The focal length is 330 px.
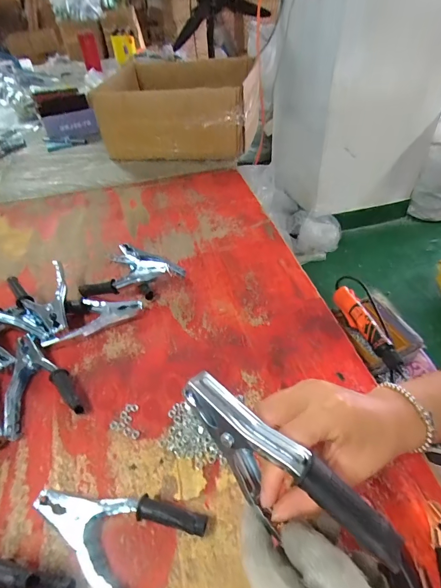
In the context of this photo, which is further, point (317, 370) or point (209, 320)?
point (209, 320)

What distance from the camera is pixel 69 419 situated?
376 millimetres

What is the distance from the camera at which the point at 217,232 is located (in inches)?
25.30

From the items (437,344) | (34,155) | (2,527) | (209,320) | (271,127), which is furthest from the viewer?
(271,127)

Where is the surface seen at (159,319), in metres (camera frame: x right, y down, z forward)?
(-0.088, 0.037, 0.479)

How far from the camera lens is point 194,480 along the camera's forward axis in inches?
12.79

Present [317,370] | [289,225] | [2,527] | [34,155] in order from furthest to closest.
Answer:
[289,225]
[34,155]
[317,370]
[2,527]

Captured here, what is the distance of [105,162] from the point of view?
92.7 cm

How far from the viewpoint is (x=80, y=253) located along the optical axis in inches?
24.07

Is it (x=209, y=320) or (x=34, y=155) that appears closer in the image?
(x=209, y=320)

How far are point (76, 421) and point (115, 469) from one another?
0.076 metres

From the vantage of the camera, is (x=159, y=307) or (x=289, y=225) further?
(x=289, y=225)

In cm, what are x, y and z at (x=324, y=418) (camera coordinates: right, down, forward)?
(6.9, 8.2, 21.8)

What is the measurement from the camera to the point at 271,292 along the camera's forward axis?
0.507 metres

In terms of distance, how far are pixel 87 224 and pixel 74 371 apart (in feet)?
1.184

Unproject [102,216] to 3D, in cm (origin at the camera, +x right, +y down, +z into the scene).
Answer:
(-24.9, -16.5, 70.2)

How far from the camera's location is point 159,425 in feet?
1.205

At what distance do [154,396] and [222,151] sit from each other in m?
0.705

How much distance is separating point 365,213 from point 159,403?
206.5 centimetres

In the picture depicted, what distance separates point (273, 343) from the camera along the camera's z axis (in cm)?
44.1

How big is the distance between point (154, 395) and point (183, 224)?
1.217 ft

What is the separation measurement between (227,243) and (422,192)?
6.302ft

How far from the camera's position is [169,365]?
16.78 inches
